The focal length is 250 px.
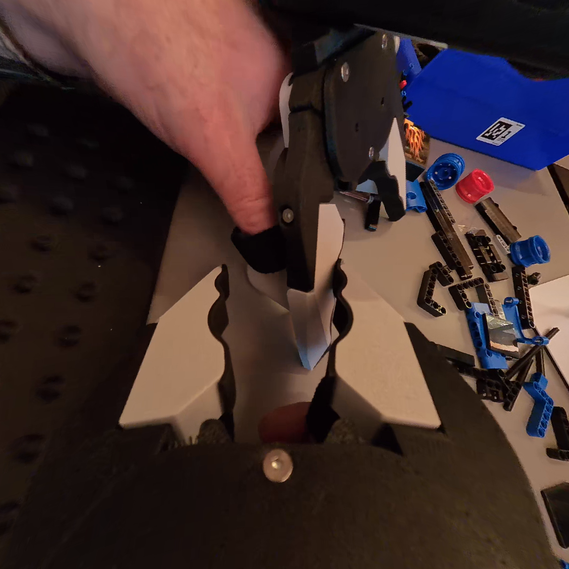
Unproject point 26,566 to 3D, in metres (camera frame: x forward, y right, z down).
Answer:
(0.039, -0.041, 0.045)

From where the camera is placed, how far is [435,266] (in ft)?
0.755

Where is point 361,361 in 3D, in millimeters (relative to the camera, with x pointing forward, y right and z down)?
(76, 23, 23)

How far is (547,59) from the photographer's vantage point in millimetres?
68

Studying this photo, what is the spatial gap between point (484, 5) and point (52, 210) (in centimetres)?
18.3

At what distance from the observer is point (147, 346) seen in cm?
7.9

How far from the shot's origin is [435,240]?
0.249 meters

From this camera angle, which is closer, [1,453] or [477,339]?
[1,453]

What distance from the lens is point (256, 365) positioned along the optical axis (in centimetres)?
15.4

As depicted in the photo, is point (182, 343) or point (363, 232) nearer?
point (182, 343)

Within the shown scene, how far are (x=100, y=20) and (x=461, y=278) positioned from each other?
11.38 inches

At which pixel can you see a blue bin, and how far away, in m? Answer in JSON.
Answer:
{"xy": [488, 95], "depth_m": 0.269}

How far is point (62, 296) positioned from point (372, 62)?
174 mm

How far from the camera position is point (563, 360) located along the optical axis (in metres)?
0.242

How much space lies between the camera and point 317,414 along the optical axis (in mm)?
147

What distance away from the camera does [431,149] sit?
31.2 centimetres
